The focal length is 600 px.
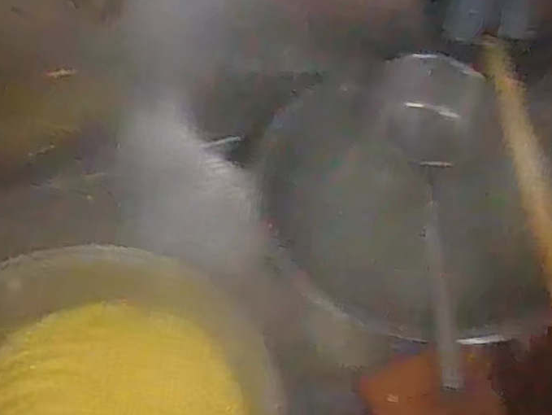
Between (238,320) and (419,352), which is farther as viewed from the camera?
(238,320)

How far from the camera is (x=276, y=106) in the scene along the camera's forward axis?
883mm

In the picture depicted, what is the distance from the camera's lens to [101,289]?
0.853 meters

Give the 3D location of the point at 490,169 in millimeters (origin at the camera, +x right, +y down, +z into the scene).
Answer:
(303, -54, 819)

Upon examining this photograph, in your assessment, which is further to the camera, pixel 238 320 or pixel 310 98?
pixel 310 98

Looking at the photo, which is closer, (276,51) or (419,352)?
(419,352)

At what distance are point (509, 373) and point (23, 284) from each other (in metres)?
0.650

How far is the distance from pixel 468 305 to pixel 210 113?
46.9 centimetres

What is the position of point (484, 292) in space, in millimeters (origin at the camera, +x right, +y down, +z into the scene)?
(269, 109, 739)

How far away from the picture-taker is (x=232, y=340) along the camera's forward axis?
2.635 ft

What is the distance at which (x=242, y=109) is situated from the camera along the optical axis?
901 millimetres

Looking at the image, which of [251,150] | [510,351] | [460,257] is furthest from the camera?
[251,150]

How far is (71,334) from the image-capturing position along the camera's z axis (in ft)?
2.746

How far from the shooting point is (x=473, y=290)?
74.8 centimetres

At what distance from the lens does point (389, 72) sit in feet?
3.017

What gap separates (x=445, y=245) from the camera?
2.630 ft

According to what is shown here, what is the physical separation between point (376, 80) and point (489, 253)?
1.075ft

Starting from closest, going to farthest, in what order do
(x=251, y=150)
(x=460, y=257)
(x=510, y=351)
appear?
(x=510, y=351) < (x=460, y=257) < (x=251, y=150)

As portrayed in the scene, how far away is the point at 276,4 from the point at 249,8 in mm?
40

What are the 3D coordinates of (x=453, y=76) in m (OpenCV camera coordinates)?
(0.267, -0.196, 0.884)

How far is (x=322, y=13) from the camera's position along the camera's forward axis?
2.999 ft

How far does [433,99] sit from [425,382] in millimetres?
423

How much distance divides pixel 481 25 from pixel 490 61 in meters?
0.053
